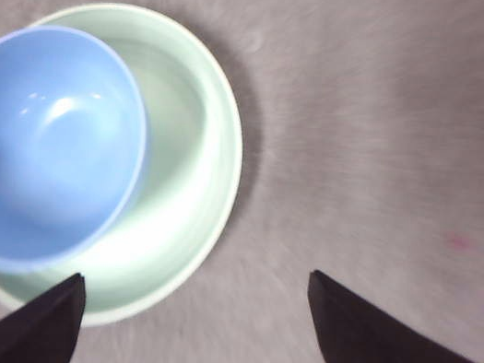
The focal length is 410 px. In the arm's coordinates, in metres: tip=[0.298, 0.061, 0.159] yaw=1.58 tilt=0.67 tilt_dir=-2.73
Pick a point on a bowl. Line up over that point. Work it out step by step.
Bowl: at (32, 146)
Where the gripper would land: (261, 285)
Gap right in the image: about -0.155 m
Gap up in the image: about 0.093 m
Image right, in the arm's axes = (cos(yaw), sin(yaw)) = (cos(1.58), sin(1.58)) = (-0.009, 1.000)
Image up, in the arm's axes = (-sin(yaw), cos(yaw)) = (-1.000, -0.009)
Move = gap right * image right + gap up * image up = -0.155 * (-0.009, 1.000) + 0.093 * (-1.000, -0.009) = (-0.092, -0.156) m
Target = tip + move = (0.298, 0.061) + (-0.092, -0.156) = (0.206, -0.095) m
Length of the move = sqrt((-0.092)^2 + (-0.156)^2) = 0.181 m
Lined up before moving (within 0.02 m)? 0.181 >= 0.02, so no
